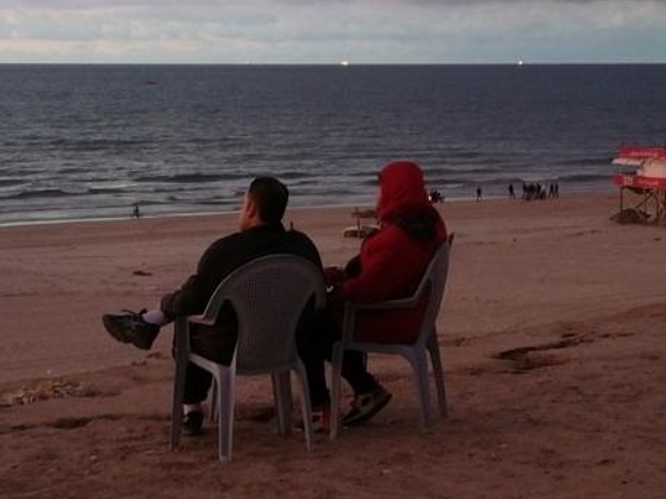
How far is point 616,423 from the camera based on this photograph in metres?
5.93

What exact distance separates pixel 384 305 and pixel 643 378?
5.69ft

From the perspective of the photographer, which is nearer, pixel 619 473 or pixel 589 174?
pixel 619 473

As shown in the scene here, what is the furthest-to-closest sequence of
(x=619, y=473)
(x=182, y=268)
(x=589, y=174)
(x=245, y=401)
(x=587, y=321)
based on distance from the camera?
1. (x=589, y=174)
2. (x=182, y=268)
3. (x=587, y=321)
4. (x=245, y=401)
5. (x=619, y=473)

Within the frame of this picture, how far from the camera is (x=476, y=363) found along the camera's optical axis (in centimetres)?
779

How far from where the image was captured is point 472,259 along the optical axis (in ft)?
55.7

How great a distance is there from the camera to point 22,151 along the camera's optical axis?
53461 millimetres

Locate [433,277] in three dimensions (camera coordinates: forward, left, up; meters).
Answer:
(5.91, -0.45, -0.12)

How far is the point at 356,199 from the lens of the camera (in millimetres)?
34697

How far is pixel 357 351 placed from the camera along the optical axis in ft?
20.0

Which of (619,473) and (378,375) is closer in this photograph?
(619,473)

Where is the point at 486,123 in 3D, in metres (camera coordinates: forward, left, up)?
(74.24, -8.67, 7.10)

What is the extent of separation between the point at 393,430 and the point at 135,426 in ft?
4.06

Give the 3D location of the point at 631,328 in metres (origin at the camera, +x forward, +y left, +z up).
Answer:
(8.75, -1.98, -0.52)

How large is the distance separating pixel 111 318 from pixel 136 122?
72274 mm

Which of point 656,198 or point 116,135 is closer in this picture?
point 656,198

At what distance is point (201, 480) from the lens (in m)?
5.29

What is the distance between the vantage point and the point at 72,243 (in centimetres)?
2312

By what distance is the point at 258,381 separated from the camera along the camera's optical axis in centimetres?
743

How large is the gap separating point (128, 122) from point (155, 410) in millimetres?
71280

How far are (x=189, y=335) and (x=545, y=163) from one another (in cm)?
4380

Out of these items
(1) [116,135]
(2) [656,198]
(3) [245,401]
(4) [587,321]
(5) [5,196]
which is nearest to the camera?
(3) [245,401]

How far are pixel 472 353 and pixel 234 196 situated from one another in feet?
91.2
